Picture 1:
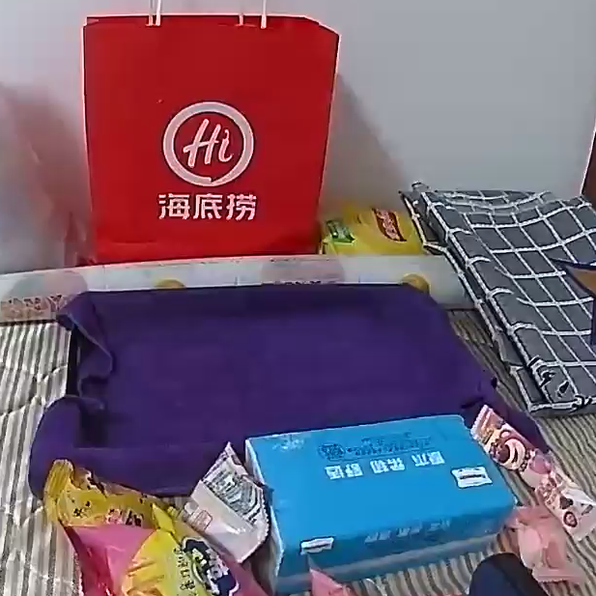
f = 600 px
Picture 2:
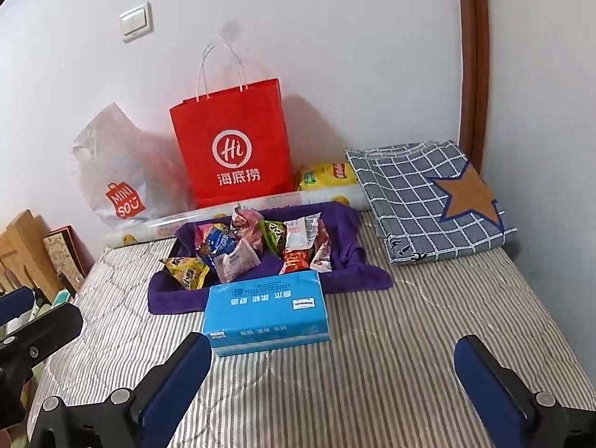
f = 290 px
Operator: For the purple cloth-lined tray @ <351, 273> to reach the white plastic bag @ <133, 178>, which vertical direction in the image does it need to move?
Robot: Up.
